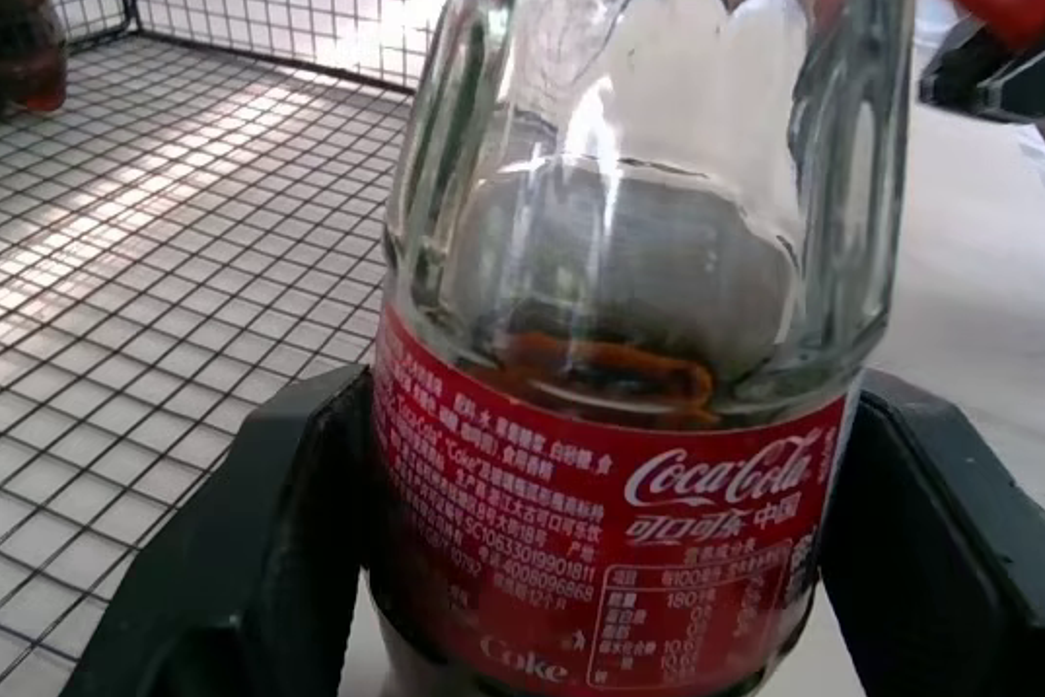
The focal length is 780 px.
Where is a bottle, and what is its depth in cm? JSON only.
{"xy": [541, 405], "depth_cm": 6.1}
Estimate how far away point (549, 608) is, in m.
0.07
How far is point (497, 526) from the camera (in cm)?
6.5
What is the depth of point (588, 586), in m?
0.06
